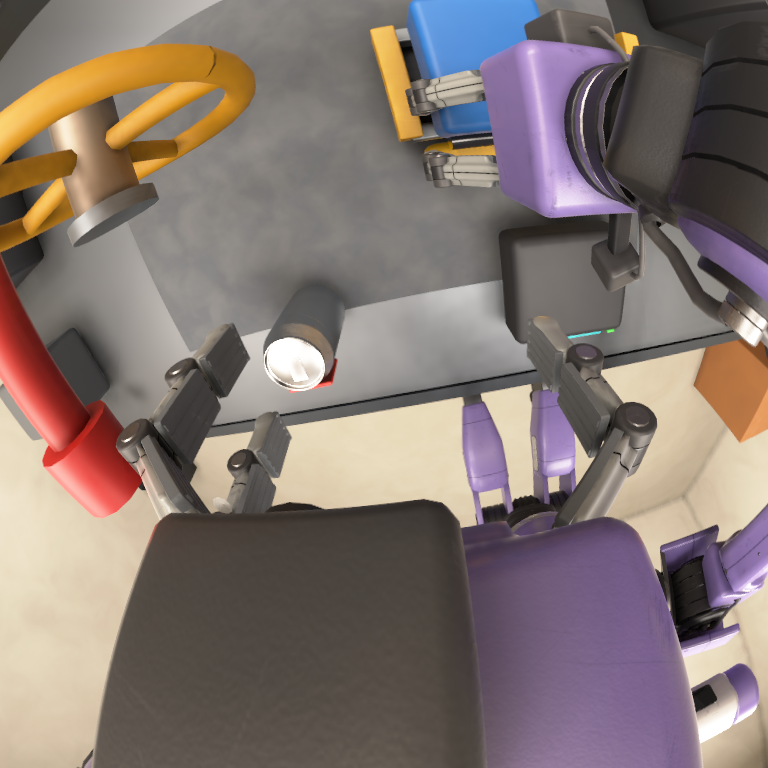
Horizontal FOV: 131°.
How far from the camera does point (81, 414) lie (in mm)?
103

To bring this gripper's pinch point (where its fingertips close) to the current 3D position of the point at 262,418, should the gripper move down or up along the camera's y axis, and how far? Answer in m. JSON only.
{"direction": "down", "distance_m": 0.028}

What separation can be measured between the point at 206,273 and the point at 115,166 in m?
0.244

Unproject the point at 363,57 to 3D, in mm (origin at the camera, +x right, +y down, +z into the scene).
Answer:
(-19, -305, 209)

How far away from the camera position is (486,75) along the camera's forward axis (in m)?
0.105

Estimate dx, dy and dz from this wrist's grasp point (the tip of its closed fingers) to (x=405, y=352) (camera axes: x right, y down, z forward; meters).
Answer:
(0.023, -0.028, 0.259)

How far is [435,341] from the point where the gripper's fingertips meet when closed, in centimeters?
25.9

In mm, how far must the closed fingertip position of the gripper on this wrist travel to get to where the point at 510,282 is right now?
222

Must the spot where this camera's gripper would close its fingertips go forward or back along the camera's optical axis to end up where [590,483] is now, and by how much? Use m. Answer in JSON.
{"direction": "back", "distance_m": 0.082}

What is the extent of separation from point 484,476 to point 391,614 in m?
0.822

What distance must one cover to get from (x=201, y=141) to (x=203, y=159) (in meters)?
0.115

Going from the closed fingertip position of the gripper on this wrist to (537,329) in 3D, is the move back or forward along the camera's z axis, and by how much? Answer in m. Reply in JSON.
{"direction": "back", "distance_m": 0.023}

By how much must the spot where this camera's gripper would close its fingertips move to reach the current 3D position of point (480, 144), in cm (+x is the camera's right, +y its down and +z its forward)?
(7.6, -18.6, 6.7)

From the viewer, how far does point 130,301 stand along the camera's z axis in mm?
363

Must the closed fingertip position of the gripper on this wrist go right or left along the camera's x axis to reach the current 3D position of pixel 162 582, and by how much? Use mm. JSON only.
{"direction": "left", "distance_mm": 23}

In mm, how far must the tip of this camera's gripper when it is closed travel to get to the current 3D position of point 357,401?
311

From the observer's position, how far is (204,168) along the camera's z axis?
0.270m

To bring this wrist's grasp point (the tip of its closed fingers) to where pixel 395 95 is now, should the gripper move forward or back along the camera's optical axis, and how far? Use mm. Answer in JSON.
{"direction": "forward", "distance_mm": 49}

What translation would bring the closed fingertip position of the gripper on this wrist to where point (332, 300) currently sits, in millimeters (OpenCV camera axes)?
(-56, -75, 182)

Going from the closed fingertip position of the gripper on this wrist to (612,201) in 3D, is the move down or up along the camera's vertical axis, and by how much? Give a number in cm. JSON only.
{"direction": "up", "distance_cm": 7.0}
